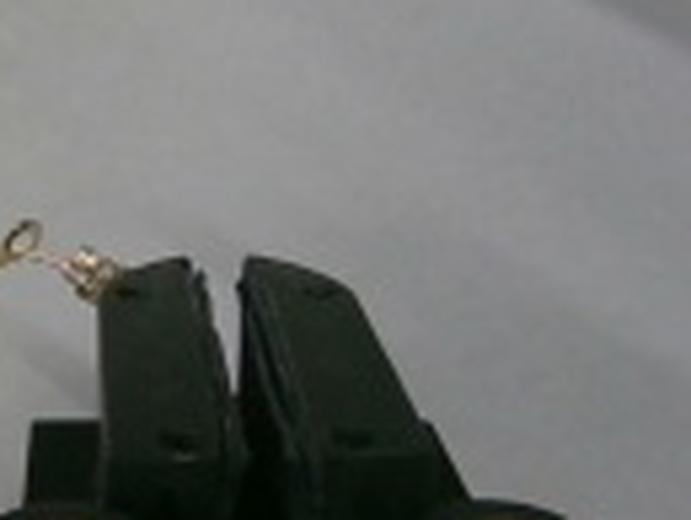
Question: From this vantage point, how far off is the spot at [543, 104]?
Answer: 0.157 metres

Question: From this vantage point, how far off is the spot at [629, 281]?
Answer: 0.148 metres

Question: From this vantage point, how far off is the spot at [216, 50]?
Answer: 0.158 metres

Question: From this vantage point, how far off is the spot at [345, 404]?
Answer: 0.085 metres

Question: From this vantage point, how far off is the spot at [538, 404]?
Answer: 0.141 metres

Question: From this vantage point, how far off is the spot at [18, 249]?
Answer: 0.145 metres

